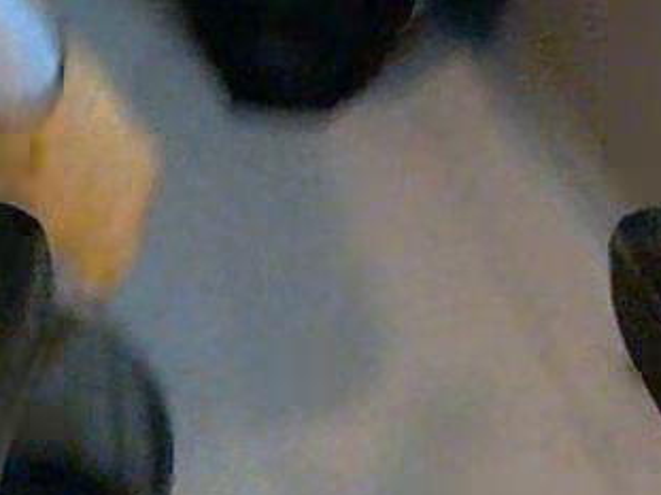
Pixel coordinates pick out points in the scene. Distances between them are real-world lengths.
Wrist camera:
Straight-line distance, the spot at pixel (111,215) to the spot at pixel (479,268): 0.497 metres.
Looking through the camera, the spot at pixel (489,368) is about 0.871 metres away.
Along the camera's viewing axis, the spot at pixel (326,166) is 0.983 metres out.
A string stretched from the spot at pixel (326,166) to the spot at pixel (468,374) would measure 0.281 metres.
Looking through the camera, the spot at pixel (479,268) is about 0.925 metres away.
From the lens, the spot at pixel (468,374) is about 0.865 metres away.
